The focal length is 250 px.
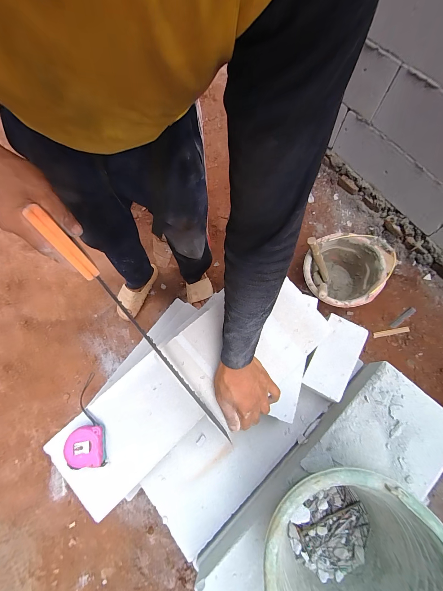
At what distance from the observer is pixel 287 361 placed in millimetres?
497

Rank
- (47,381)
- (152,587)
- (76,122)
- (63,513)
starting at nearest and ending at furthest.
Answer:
(76,122)
(152,587)
(63,513)
(47,381)

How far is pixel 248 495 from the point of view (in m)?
0.559

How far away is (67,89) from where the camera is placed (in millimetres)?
249

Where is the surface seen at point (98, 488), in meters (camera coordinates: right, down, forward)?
(-0.266, 0.416, 0.530)

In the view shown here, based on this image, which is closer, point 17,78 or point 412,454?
point 17,78

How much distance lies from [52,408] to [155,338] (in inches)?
24.42

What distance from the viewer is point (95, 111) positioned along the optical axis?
0.930 feet

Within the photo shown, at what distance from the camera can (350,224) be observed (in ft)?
3.805

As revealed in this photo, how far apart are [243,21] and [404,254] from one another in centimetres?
125.2

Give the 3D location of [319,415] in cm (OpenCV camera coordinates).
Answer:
(23.8, 29.2, 59.8)

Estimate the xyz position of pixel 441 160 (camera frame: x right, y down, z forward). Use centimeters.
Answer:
(74.2, -45.5, 83.0)

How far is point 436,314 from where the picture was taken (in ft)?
3.392

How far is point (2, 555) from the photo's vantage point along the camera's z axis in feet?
2.846

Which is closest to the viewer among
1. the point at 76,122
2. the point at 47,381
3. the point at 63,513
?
the point at 76,122

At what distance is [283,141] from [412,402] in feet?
1.996

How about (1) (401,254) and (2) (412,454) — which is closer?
(2) (412,454)

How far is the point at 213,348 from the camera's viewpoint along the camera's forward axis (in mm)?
483

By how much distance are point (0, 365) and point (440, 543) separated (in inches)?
60.12

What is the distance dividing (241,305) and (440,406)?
20.72 inches

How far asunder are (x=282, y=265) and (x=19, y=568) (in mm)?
1375

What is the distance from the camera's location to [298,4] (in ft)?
0.408

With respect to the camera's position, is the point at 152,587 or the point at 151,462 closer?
the point at 151,462
